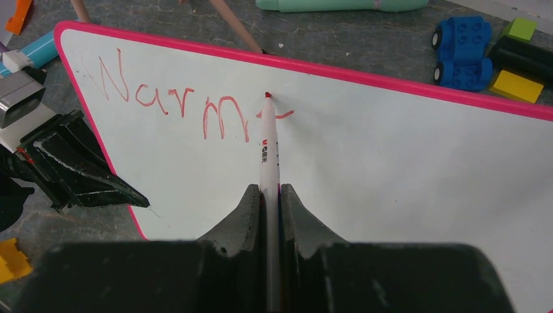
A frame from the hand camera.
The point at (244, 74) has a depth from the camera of 0.183 m.
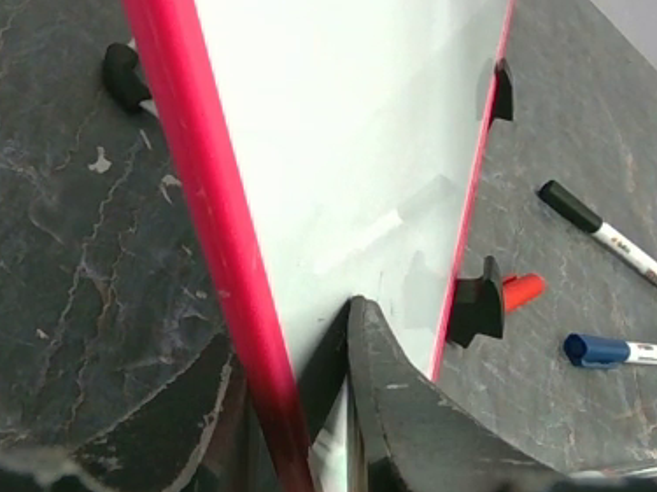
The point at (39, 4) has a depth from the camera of 0.254 m.
